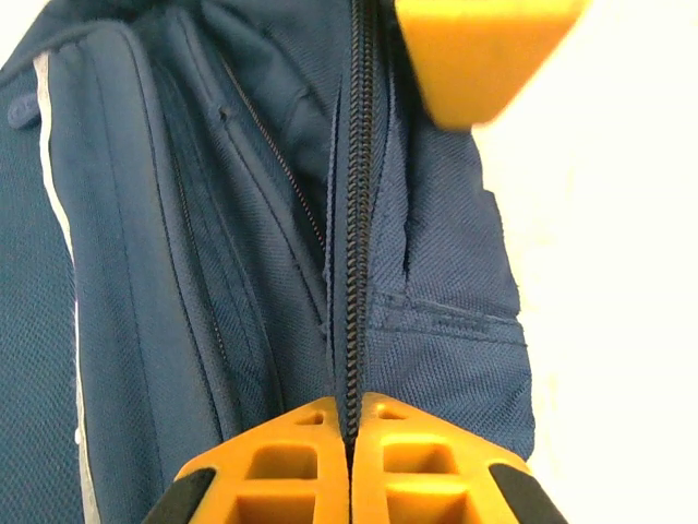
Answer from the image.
Let me know the depth of the point at 682,36. [centimetres] Round it. -> 21 cm
how far away is the point at 615,447 from the camera in this shot
[centimetres] Round it. -> 16 cm
How far is the point at 449,233 from where the picture was taken, in centimetres? Round it. -> 11 cm
distance camera the point at 57,390
[centimetres] Round it. -> 15 cm
